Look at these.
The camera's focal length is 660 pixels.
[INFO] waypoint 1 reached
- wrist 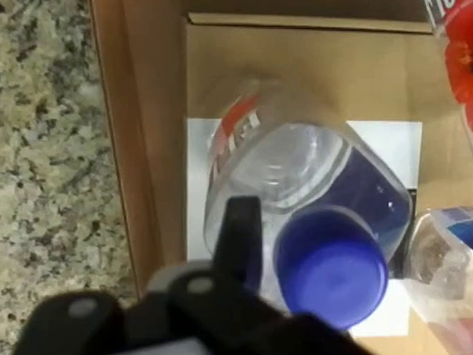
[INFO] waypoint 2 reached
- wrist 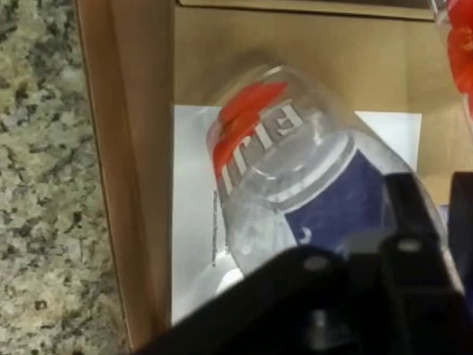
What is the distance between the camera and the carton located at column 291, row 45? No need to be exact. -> 0.32 m.
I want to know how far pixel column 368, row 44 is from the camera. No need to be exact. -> 0.33 m.
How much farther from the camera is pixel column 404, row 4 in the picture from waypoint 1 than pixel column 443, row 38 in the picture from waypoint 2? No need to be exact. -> 0.06 m.
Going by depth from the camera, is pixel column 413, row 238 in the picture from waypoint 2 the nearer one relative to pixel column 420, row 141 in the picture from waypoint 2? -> Yes.
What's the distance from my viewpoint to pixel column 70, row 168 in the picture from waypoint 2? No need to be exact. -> 0.37 m.
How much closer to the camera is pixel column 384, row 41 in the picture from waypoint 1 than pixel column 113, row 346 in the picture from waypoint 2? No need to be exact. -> 0.05 m.
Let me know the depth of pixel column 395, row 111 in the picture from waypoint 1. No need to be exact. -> 0.35 m.
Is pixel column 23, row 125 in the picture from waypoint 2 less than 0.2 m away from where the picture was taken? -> No.
